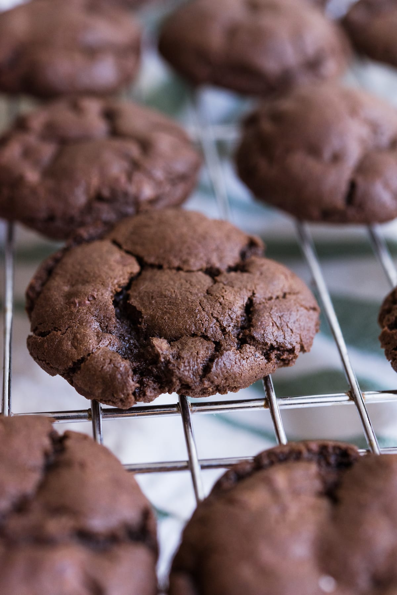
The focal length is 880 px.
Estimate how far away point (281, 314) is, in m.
0.200
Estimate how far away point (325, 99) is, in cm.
24.8
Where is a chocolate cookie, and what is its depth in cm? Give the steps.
Pixel: (167, 312)
Endpoints: (29, 314), (317, 307)
Size in the image = sqrt((317 - 29)**2 + (314 - 307)**2) = 288 px
Real size ~ 6.5 cm
Distance = focal length * real size / size in the image = 880 * 6.5 / 288 = 19.9 cm
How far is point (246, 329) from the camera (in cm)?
19.7
